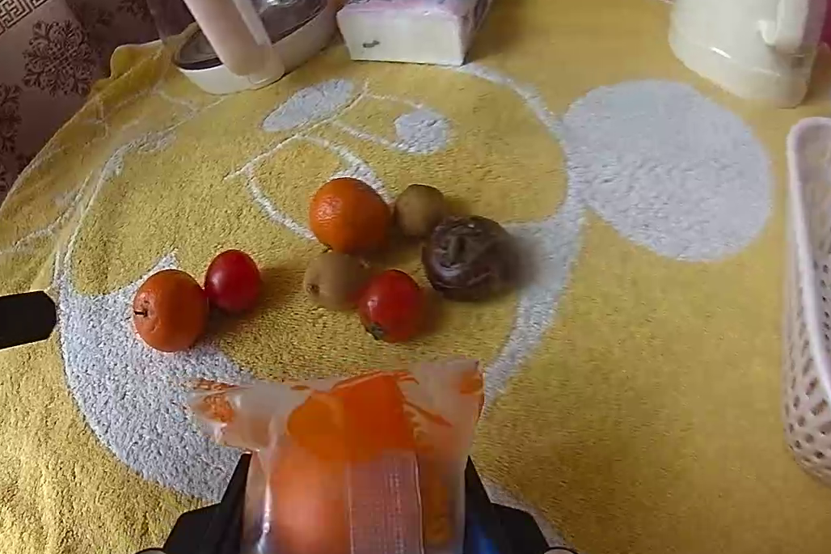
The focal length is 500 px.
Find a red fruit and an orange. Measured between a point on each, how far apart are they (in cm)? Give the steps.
Red fruit: pixel (233, 283), depth ≈ 23.0 cm
Orange: pixel (349, 217), depth ≈ 21.5 cm
Gap in the image plane ≈ 6.1 cm
Depth gap = 23.0 - 21.5 = 1.5 cm
Total distance = √(gap in the image plane² + depth gap²) = √(6.1² + 1.5²) = 6.3 cm
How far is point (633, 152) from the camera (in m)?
0.226
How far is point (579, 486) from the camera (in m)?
0.162
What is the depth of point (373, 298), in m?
0.200
